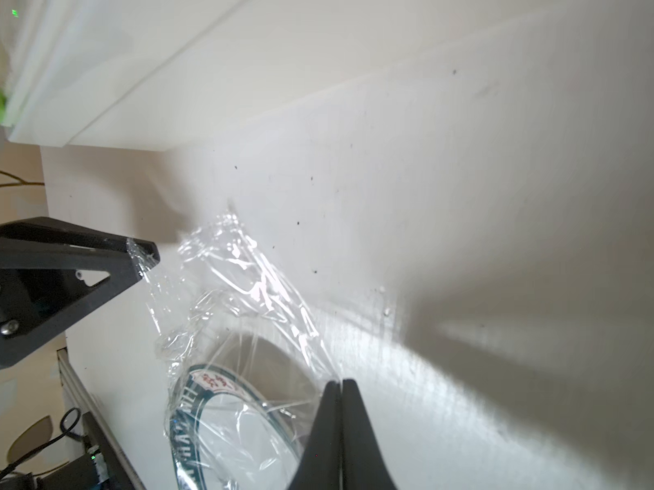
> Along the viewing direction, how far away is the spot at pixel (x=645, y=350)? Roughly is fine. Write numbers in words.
three inches
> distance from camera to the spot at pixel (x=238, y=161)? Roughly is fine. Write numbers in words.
six inches
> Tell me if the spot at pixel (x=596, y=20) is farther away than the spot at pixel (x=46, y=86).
no
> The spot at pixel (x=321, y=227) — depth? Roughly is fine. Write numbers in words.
five inches
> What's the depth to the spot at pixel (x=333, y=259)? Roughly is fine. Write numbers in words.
five inches
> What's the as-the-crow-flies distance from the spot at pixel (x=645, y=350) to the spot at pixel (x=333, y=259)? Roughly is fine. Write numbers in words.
four inches
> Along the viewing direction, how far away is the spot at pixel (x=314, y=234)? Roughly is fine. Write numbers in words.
five inches
